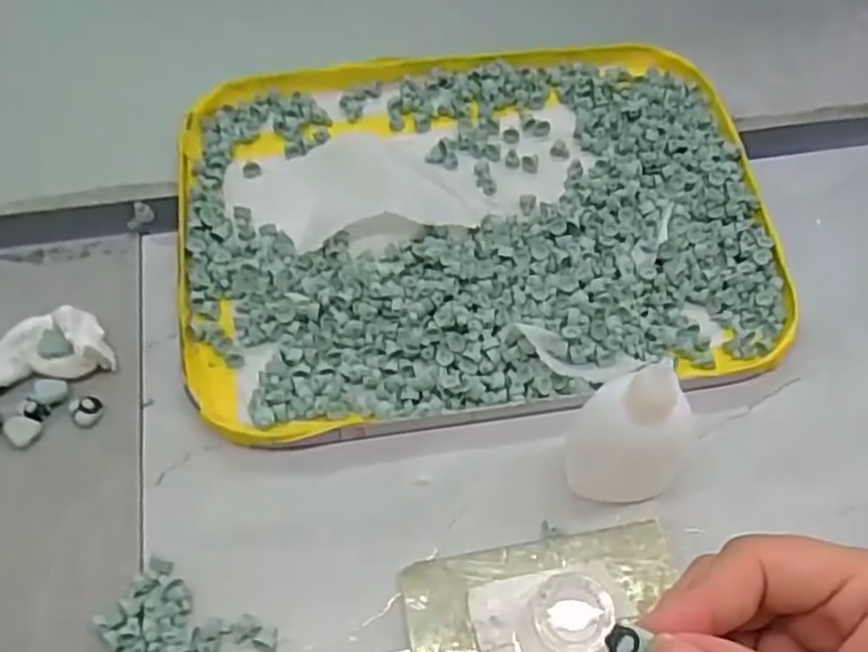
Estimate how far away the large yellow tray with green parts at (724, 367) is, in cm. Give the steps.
Edge pixels: (175, 278), (764, 196)
Physical span: about 28.5 cm
Span in the image = sqrt((764 - 175)^2 + (278 - 196)^2) = 595 px
Focal length: about 740 px
Depth = focal length * physical span / span in the image = 740 * 28.5 / 595 = 35.4 cm
